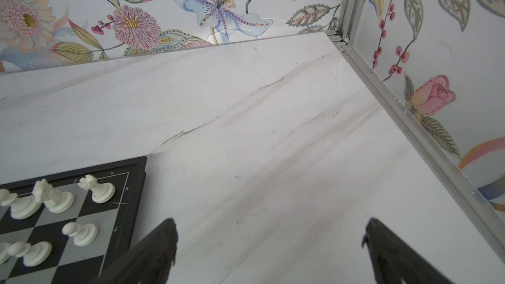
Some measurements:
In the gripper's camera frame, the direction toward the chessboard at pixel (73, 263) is down.
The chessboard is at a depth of 0.156 meters.
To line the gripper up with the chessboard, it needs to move 0.156 meters to the left.
